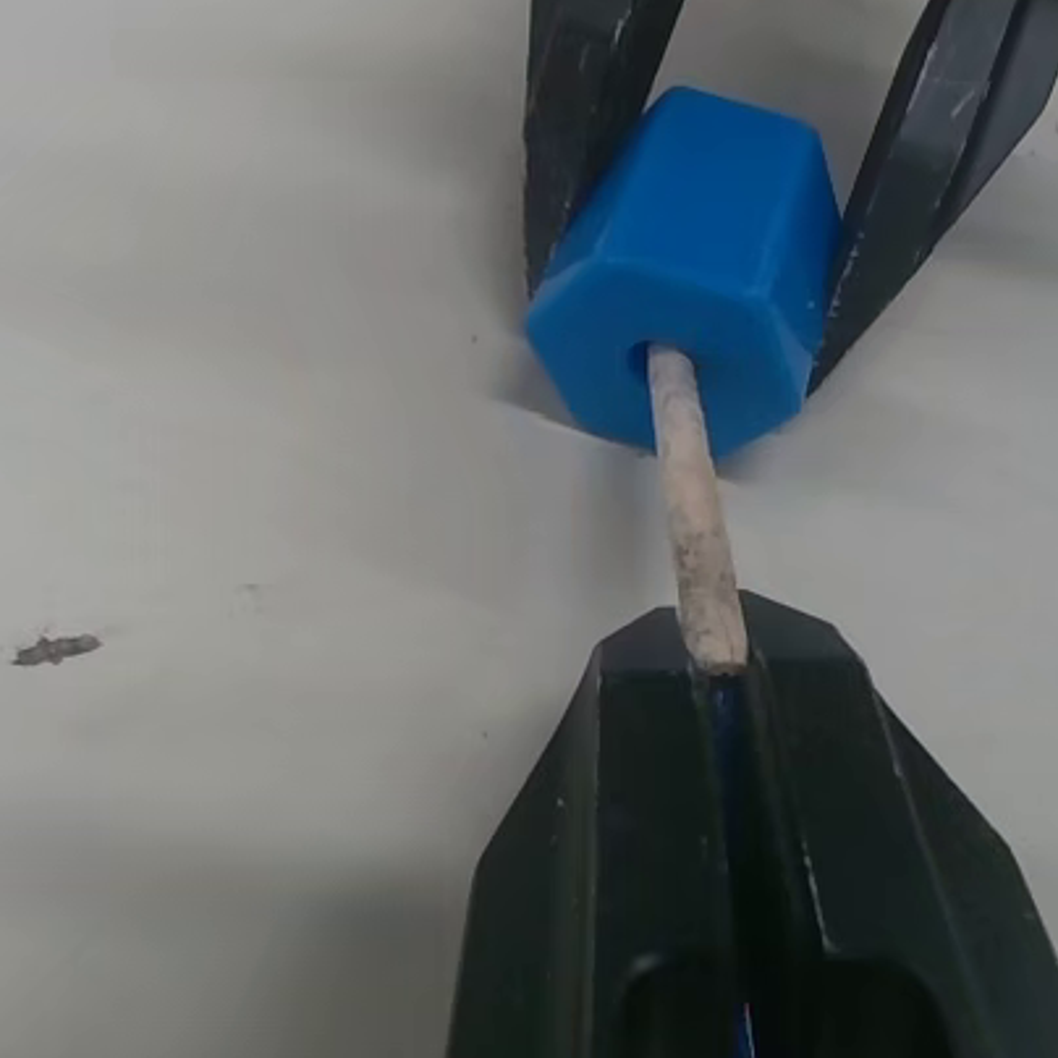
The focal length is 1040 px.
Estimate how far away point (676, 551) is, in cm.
9.6
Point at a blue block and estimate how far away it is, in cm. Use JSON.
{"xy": [697, 252], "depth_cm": 10.8}
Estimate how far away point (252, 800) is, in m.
0.10
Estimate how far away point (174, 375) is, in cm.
12.1
